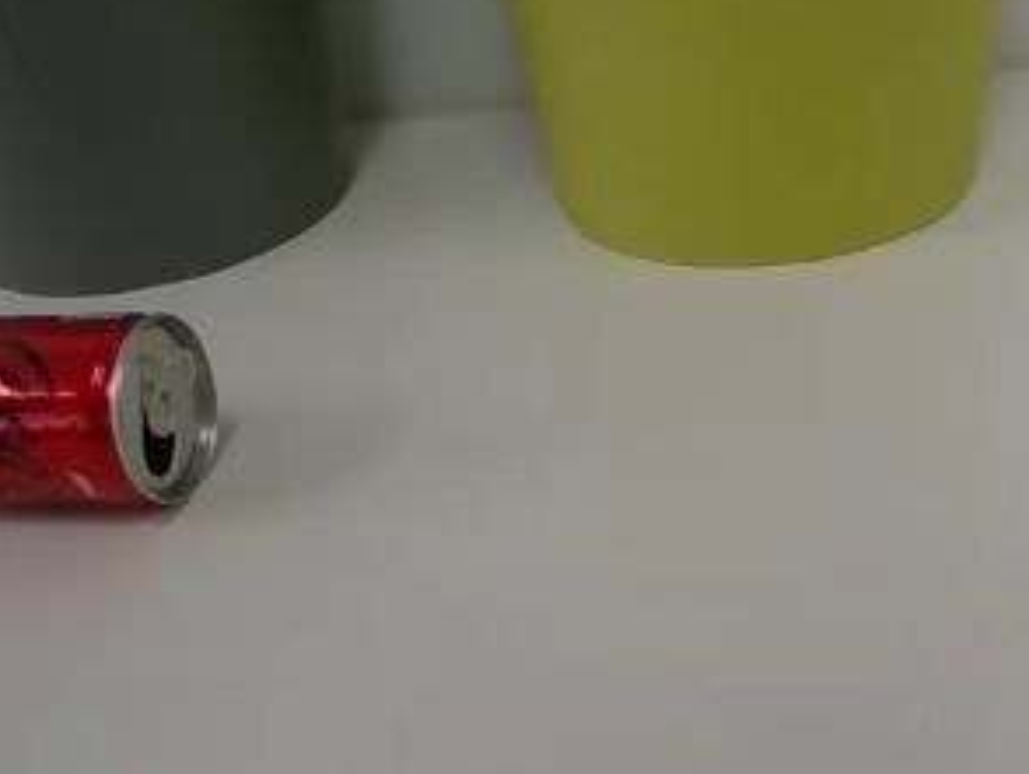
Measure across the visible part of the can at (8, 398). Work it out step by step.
Real span ≈ 5.3 cm
Edges: (8, 316), (8, 509)
Apparent span = 509 - 316 = 193 px
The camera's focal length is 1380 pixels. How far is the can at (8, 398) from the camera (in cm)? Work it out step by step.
Depth = focal length · real span / apparent span = 1380 · 5.3 / 193 = 37.9 cm
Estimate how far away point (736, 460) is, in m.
0.373
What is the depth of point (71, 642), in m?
0.342
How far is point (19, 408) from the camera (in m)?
0.360
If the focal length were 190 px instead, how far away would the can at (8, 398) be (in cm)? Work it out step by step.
Depth = focal length · real span / apparent span = 190 · 5.3 / 193 = 5.2 cm
